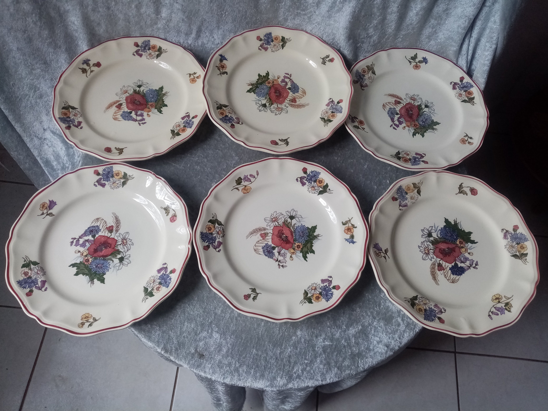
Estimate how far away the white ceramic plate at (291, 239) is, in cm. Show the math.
Edges: (193, 239), (368, 239)
Real span ≈ 24.6 cm
Span in the image = 368 - 193 = 175 px
Focal length ≈ 410 px
Distance from the camera = focal length * real span / span in the image = 410 * 24.6 / 175 = 57.6 cm
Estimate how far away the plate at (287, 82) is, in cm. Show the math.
Edges: (202, 89), (353, 89)
Real span ≈ 24.2 cm
Span in the image = 353 - 202 = 151 px
Distance from the camera = focal length * real span / span in the image = 410 * 24.2 / 151 = 65.7 cm
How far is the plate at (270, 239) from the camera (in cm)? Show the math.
Edges: (193, 239), (368, 239)
Real span ≈ 24.6 cm
Span in the image = 368 - 193 = 175 px
Distance from the camera = focal length * real span / span in the image = 410 * 24.6 / 175 = 57.6 cm
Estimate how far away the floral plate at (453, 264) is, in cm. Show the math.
Edges: (367, 253), (538, 253)
Real span ≈ 24.1 cm
Span in the image = 538 - 367 = 171 px
Distance from the camera = focal length * real span / span in the image = 410 * 24.1 / 171 = 57.8 cm
